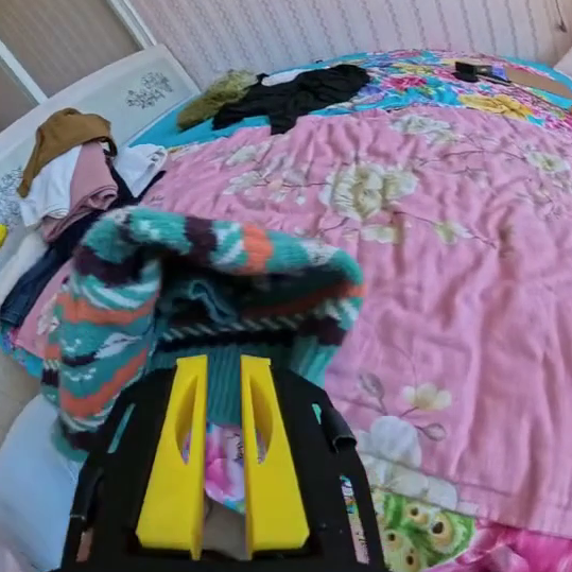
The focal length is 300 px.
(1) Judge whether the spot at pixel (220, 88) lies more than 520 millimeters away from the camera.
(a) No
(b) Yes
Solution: (b)
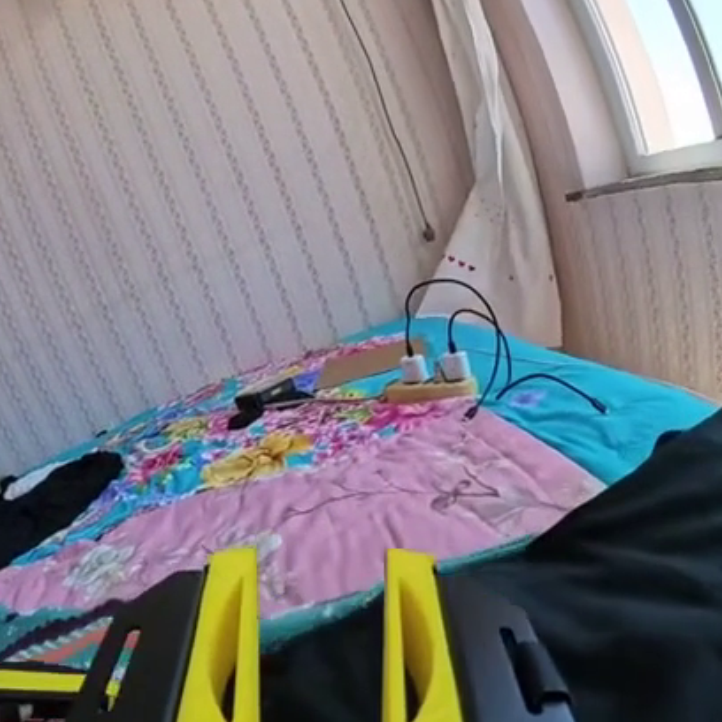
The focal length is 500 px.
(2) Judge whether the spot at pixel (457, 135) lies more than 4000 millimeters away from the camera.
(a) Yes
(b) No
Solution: (b)
